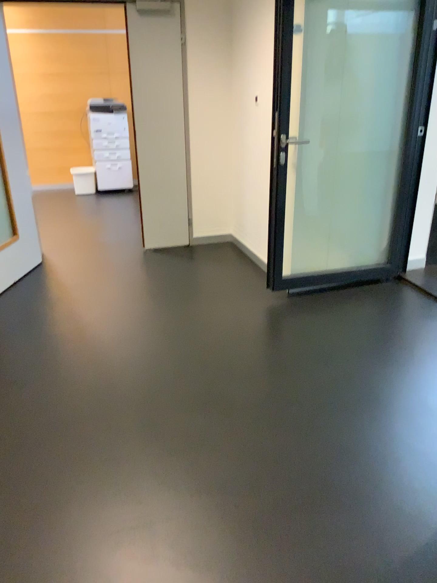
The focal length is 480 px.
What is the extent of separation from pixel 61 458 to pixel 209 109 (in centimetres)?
322

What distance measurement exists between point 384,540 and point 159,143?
3492mm

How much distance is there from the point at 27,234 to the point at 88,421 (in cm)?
217

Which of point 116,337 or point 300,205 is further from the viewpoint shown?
point 300,205

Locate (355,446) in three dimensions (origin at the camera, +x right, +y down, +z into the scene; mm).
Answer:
(570, 668, 2004)

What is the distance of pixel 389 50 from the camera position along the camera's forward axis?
9.78ft

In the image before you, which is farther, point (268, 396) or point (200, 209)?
point (200, 209)

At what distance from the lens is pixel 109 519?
170 cm

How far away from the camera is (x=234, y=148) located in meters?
4.38

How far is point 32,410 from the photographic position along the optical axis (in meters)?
2.31

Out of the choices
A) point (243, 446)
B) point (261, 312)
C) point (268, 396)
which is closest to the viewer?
point (243, 446)

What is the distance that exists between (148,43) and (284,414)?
10.4 ft

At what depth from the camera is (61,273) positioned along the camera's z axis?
4023 mm

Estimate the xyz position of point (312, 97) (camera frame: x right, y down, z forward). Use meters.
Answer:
(0.58, -1.16, 2.99)

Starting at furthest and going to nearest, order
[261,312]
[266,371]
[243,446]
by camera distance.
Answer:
[261,312] > [266,371] > [243,446]

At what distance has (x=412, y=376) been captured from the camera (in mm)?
2451

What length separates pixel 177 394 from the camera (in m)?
2.39

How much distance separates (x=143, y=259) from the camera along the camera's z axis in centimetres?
432

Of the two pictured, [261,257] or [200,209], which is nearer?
[261,257]

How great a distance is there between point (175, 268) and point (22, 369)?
5.60 ft

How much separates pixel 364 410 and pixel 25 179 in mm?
3056

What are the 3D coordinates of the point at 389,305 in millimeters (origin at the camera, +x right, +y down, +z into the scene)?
(1148, 134, 3232)

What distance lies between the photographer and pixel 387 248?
3.47 meters
